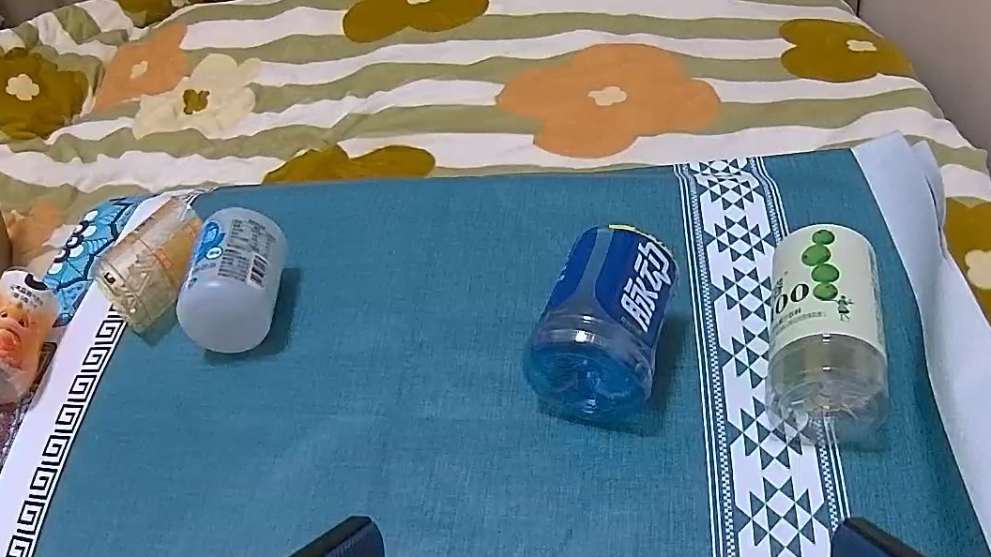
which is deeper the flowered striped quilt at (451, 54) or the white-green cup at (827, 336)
the flowered striped quilt
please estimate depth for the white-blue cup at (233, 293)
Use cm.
36.2 cm
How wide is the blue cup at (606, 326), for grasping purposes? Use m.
0.058 m
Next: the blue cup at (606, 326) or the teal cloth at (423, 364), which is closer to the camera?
the blue cup
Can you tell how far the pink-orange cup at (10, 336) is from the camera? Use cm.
35.0 cm
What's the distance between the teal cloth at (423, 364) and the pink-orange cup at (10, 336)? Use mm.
303 mm
